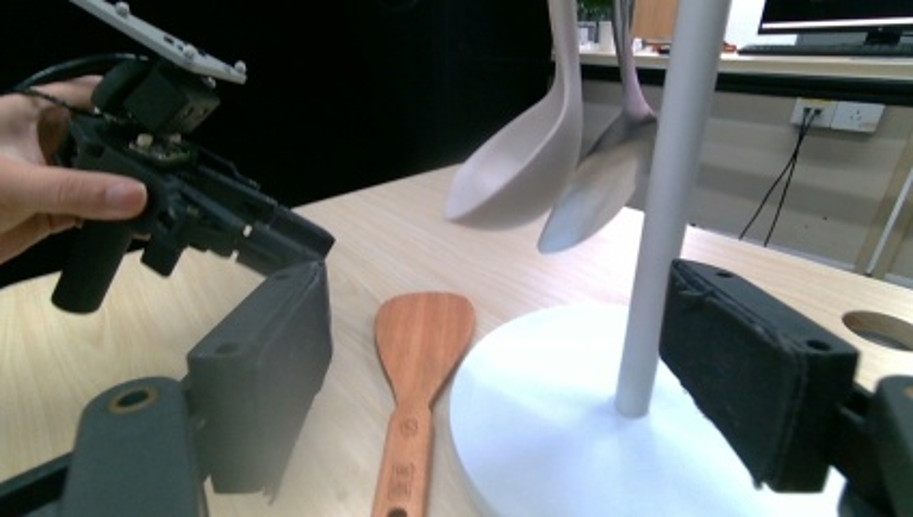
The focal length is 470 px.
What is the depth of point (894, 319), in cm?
34.0
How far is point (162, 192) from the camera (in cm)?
21.7
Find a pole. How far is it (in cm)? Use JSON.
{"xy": [666, 203], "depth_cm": 19.8}
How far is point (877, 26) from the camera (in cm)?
125.8
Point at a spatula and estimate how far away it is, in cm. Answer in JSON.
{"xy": [420, 365], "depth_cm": 30.4}
